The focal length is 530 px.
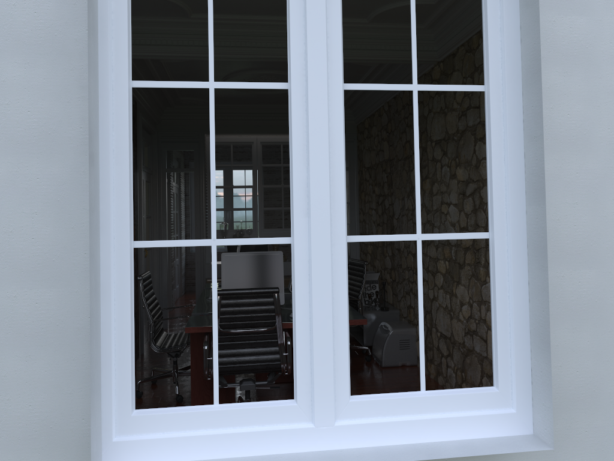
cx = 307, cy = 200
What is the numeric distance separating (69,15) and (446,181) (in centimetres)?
326

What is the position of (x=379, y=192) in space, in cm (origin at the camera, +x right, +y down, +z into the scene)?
(89, -10, 649)

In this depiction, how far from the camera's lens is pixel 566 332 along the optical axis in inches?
82.5

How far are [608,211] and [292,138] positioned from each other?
4.32ft

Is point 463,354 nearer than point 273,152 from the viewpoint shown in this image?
Yes

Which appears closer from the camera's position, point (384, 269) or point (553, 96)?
point (553, 96)

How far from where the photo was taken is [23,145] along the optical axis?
1.85 metres

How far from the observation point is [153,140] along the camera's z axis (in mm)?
7131

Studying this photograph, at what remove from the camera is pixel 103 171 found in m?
1.76

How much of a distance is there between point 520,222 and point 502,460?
0.93m

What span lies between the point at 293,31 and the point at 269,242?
2.45 feet

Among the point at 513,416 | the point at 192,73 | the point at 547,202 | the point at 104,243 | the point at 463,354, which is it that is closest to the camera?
the point at 104,243

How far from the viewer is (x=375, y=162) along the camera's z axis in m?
6.69

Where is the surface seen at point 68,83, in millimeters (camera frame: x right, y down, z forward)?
(-845, -414, 1882)

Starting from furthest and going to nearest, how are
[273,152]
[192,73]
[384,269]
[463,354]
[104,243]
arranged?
[273,152]
[384,269]
[192,73]
[463,354]
[104,243]

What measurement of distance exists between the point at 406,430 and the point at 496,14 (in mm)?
1540

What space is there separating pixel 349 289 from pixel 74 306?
397cm

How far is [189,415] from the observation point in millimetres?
1783

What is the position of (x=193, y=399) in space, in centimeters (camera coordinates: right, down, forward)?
(-86, 152, 406)

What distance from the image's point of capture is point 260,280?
13.6ft

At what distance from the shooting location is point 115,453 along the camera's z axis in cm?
173

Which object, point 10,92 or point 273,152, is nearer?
point 10,92

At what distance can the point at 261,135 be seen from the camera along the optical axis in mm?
7836
